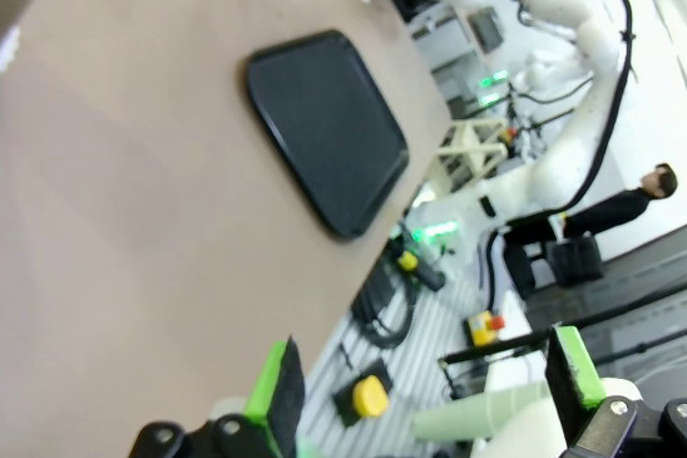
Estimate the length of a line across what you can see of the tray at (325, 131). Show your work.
Actual size ≈ 26.9 cm
Opposite edges: (283, 43), (380, 209)
Size in pixels = √((380 - 283)² + (209 - 43)²) = 192 px
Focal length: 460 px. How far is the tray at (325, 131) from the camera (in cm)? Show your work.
Depth = focal length · actual size / size in pixels = 460 · 26.9 / 192 = 64.4 cm
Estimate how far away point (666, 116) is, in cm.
350.9
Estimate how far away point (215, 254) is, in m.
0.386
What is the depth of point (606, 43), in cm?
86.6
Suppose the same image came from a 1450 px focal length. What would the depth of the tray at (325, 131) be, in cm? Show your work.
Depth = focal length · actual size / size in pixels = 1450 · 26.9 / 192 = 203.2 cm
